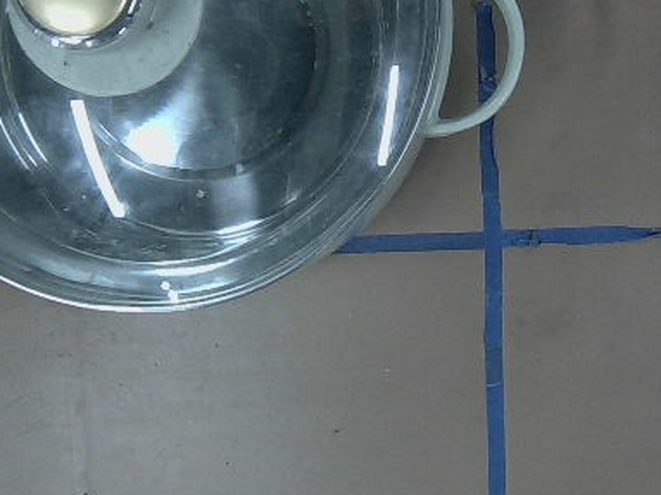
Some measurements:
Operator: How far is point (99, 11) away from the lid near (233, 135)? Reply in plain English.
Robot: The lid near (233, 135) lies at a distance from point (99, 11) of about 14.5 centimetres.
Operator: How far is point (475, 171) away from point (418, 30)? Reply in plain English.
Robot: Point (418, 30) lies at a distance from point (475, 171) of about 14.4 centimetres.
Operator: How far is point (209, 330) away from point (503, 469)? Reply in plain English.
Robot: Point (503, 469) lies at a distance from point (209, 330) of about 18.9 centimetres.
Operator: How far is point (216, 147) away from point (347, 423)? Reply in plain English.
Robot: Point (347, 423) lies at a distance from point (216, 147) of about 17.7 centimetres.
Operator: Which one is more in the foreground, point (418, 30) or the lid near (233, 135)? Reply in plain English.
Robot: Between point (418, 30) and the lid near (233, 135), the one that comes first in depth is point (418, 30).
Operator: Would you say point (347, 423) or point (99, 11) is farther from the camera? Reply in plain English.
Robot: Comparing point (347, 423) with point (99, 11), the object at greater depth is point (347, 423).
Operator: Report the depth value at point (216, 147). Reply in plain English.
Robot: The distance between the camera and point (216, 147) comes out to 40.6 centimetres.
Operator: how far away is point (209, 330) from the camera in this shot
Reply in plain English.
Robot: Measured from the camera, point (209, 330) is 47.0 centimetres away.
